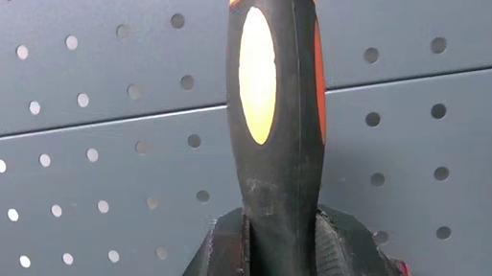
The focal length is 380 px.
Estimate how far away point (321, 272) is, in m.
0.085
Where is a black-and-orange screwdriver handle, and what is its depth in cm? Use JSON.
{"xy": [274, 71], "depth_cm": 8.0}
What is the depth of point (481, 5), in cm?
14.5
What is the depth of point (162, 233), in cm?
18.5
